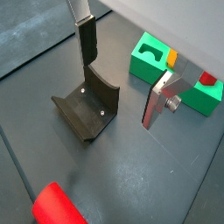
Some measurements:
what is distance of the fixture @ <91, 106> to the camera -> 346 mm
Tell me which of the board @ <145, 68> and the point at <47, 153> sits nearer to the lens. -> the point at <47, 153>
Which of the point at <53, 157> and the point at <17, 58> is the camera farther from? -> the point at <17, 58>
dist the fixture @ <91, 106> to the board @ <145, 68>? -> 166 mm
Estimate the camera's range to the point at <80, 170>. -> 282 mm
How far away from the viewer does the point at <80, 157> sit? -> 294 mm
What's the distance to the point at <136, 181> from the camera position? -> 275 mm
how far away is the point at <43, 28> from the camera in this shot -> 434 mm
